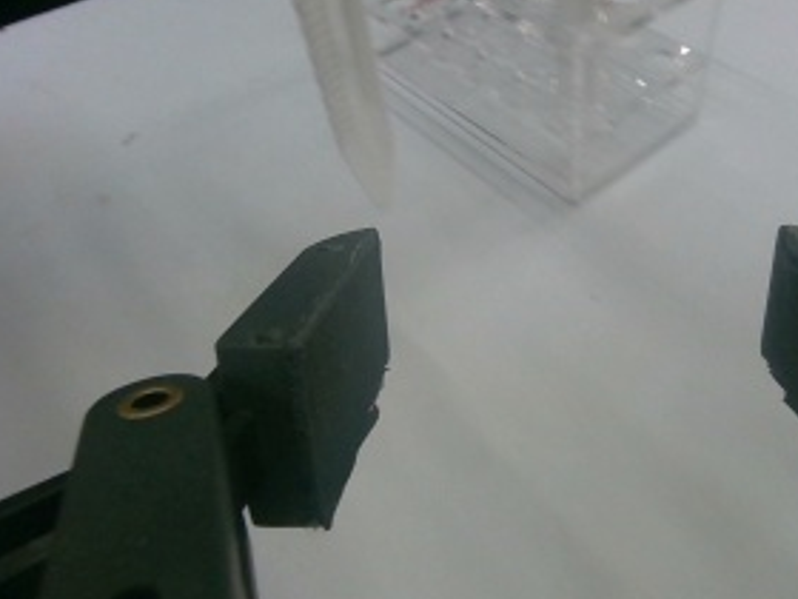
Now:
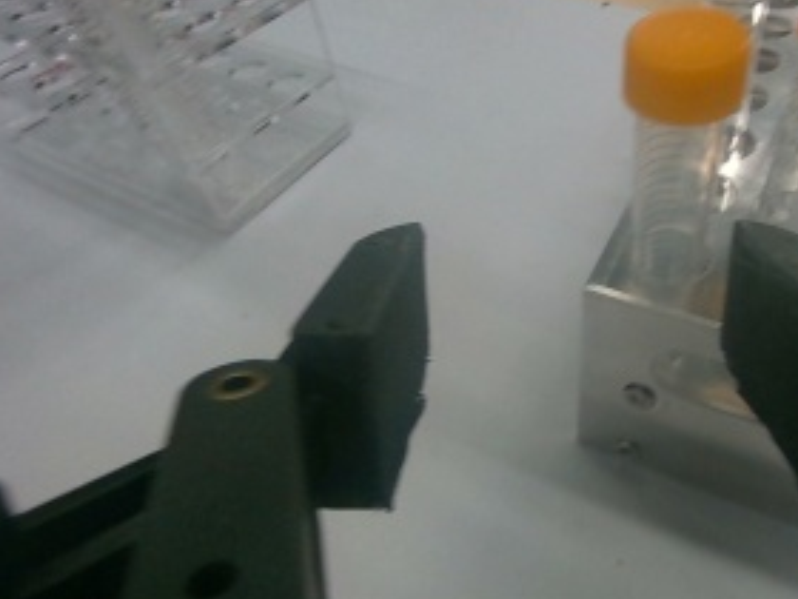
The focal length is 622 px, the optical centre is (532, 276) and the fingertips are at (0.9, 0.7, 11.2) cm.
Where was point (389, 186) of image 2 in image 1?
[725, 181]
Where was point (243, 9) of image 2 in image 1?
out of view
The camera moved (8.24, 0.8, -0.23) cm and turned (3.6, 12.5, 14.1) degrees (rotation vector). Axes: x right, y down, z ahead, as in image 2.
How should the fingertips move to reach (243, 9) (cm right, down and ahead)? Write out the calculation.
In image 1: out of view, so can't triangulate
Estimated depth ≈ 23.9 cm
Right of the camera = (x - centre x) × depth / focal length = (243 - 532) × 23.9 / 622 = -11.1 cm
Down from the camera = (y - centre y) × depth / focal length = (9 - 276) × 23.9 / 622 = -10.3 cm
From the fingertips = (right, down, depth) - fingertips = (-11.1, -10.3, 23.9) - (0.9, 0.7, 11.2) = (-12.0, -11.0, 12.7) cm
Between the fingers? no
